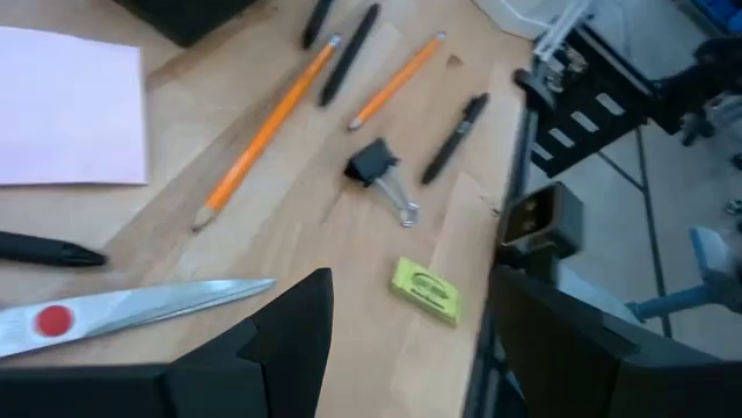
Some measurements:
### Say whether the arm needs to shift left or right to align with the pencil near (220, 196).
Left, judging by the image.

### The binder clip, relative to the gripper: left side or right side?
Hmm, left.

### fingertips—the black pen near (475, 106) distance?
About 0.251 m.

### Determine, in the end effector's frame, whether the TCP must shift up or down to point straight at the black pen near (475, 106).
Go up.

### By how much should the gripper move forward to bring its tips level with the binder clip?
0.125 m.

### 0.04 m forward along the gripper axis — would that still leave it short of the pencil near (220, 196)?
yep

